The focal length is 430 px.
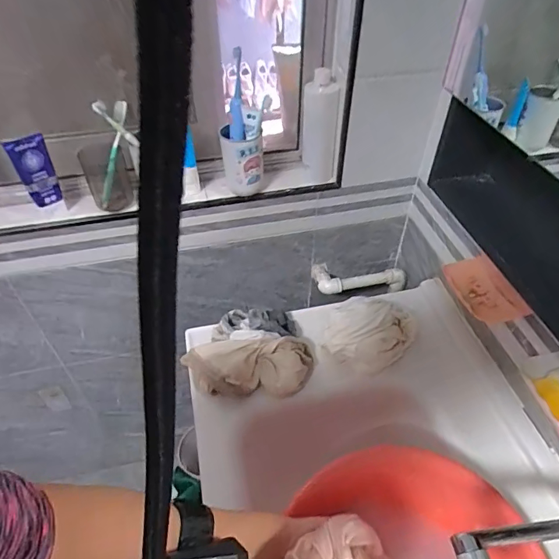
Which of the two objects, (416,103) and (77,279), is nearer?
(416,103)

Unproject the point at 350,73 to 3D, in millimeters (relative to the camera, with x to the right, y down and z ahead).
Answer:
(124, -361, 750)

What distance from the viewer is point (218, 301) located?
41.74 inches

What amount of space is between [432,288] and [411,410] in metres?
0.251

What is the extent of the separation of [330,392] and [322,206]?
1.306 ft

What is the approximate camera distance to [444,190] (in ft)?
2.248

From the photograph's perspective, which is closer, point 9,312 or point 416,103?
point 416,103

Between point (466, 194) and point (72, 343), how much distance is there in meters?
0.919

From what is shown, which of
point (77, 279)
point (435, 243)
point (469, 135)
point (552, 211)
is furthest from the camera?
point (435, 243)

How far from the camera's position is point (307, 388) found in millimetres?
756

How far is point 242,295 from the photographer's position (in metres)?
1.059

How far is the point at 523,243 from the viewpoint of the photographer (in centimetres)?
74.1

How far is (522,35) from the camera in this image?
1.074m

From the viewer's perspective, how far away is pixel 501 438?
69.8 cm

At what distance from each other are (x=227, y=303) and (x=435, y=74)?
2.173ft

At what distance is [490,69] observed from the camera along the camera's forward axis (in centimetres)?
112.8

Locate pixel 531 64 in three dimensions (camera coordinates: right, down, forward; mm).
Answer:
(685, -584, 1164)

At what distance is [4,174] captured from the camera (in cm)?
78.4

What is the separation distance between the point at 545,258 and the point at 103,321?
92.9 centimetres

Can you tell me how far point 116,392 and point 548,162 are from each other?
1.265m

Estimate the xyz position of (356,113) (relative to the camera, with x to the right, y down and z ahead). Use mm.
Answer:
(143, -310, 798)

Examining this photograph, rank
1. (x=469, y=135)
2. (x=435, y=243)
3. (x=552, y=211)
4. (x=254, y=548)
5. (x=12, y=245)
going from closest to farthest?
(x=254, y=548) < (x=469, y=135) < (x=552, y=211) < (x=12, y=245) < (x=435, y=243)

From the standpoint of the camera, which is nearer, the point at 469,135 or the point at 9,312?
the point at 469,135
